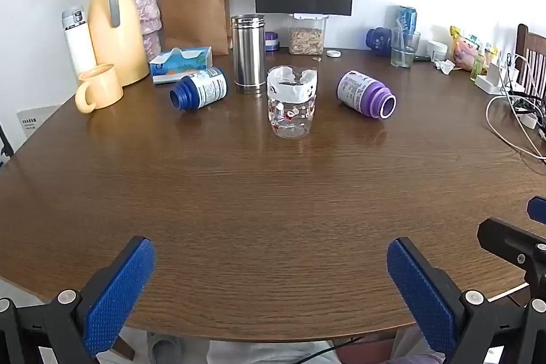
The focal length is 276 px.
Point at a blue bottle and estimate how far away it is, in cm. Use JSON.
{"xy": [200, 92], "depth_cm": 43.4}
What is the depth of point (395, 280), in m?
0.10
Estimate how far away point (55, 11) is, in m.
0.66
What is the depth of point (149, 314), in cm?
19.0
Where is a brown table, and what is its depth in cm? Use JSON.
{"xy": [254, 196], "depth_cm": 30.1}
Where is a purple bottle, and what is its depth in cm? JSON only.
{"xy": [366, 94], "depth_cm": 40.1}
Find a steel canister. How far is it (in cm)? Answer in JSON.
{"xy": [248, 53], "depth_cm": 46.9}
